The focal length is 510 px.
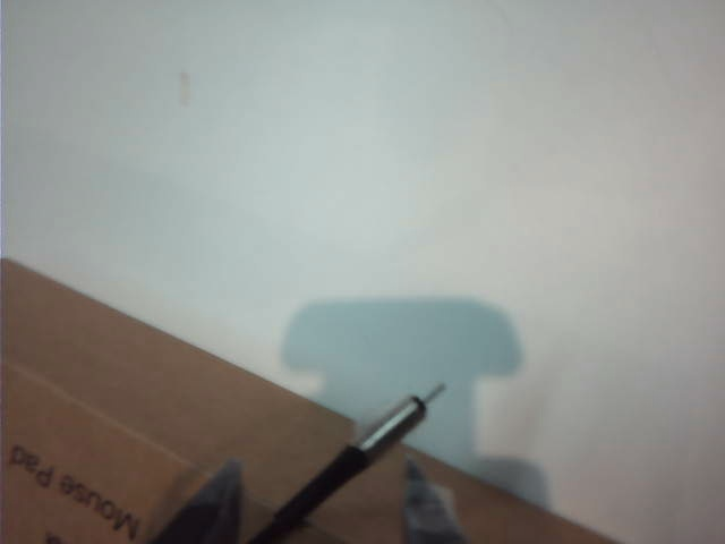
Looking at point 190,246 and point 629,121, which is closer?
point 629,121

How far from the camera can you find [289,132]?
0.665ft

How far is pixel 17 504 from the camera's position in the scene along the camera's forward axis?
0.506 feet

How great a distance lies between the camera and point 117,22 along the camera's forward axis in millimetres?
227

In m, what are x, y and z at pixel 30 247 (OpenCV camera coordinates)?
(-0.159, -0.012, 0.240)

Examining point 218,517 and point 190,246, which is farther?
point 190,246

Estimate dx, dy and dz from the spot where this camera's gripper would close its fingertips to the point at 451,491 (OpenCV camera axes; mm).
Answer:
(35, 33, 73)

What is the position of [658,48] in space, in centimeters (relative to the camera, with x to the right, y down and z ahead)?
(9.2, -7.2, 16.6)

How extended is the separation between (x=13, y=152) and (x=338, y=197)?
16.6 cm

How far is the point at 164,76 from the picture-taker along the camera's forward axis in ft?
0.720

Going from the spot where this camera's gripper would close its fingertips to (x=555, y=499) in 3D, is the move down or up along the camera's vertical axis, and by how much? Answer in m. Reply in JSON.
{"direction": "down", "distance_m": 0.038}

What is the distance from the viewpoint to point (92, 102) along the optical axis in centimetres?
23.0

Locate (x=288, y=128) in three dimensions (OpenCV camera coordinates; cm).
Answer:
(-3.3, -5.7, 20.3)

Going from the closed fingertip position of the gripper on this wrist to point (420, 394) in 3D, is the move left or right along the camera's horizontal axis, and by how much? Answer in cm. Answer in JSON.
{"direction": "right", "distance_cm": 2.7}

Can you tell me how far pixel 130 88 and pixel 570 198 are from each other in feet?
0.614

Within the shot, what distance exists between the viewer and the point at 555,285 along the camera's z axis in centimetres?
17.4

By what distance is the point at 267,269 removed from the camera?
0.205 meters

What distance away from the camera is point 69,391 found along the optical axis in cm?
15.1

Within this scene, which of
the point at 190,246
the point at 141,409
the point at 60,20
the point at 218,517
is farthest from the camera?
the point at 60,20

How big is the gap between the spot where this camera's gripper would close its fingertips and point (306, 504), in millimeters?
37

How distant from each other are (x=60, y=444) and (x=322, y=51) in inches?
6.31

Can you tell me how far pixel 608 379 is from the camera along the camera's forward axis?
0.554ft

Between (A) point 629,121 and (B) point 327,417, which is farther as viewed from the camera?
(B) point 327,417

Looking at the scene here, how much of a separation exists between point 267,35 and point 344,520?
178 millimetres

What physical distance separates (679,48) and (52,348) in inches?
8.88

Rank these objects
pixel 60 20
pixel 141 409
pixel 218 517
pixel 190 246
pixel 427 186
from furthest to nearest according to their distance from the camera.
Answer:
pixel 60 20
pixel 190 246
pixel 427 186
pixel 141 409
pixel 218 517

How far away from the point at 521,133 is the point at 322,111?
75 mm
